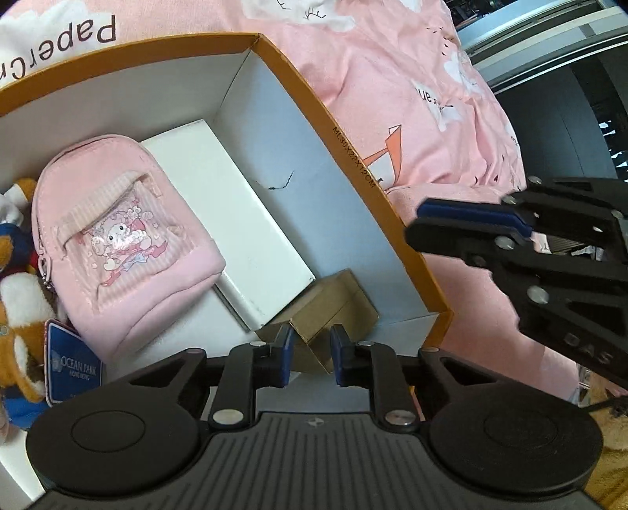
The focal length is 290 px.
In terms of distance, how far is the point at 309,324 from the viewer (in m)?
0.157

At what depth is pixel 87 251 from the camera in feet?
0.350

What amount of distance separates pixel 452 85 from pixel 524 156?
1310 mm

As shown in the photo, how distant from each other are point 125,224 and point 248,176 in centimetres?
11.4

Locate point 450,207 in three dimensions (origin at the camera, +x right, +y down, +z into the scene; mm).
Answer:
(63, -25, 126)

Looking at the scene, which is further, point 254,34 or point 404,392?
point 254,34

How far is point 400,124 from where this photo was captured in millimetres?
258

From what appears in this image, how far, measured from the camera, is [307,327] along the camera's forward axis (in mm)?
155

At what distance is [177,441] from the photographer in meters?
0.048

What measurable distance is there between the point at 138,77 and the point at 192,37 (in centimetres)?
3.5

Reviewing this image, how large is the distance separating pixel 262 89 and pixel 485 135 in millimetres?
486

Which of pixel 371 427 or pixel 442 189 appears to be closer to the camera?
pixel 371 427

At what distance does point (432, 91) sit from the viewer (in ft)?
1.318

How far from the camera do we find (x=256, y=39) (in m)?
0.138

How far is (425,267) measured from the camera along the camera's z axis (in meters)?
0.155

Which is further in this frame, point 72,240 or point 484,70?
point 484,70

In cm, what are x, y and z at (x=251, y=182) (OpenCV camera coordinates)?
(-4.9, -6.1, 21.5)

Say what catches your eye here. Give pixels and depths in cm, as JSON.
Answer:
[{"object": "small brown cardboard carton", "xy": [334, 310], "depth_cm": 17.4}, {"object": "long flat white box", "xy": [232, 220], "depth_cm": 19.3}]
